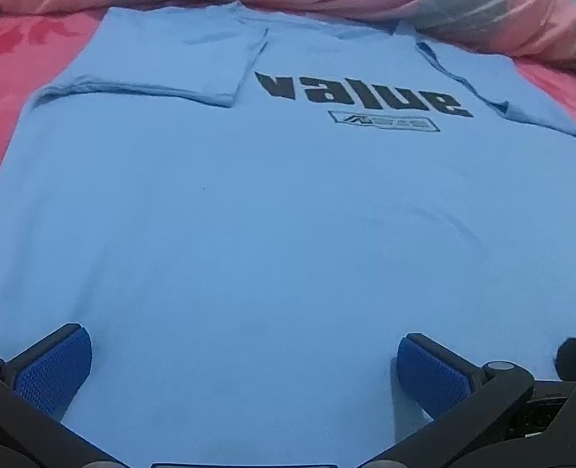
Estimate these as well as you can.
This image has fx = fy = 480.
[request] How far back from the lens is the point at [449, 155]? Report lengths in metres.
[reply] approximately 0.288 m
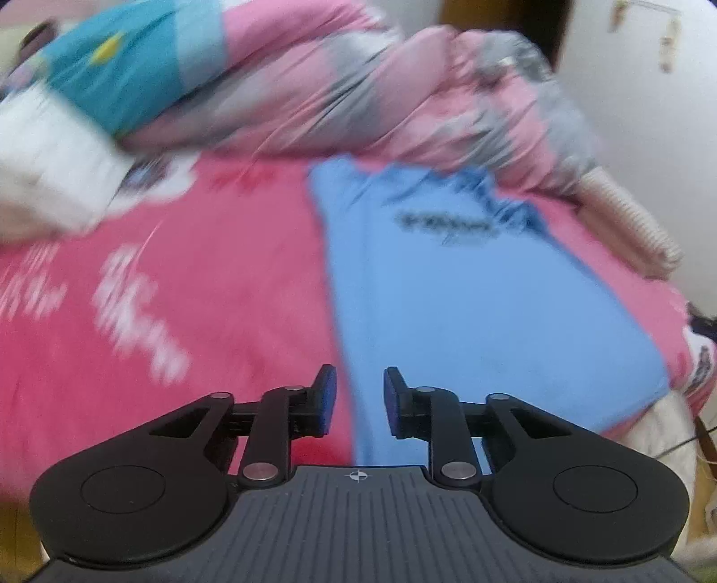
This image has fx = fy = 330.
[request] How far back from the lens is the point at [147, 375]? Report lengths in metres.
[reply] approximately 0.215 m
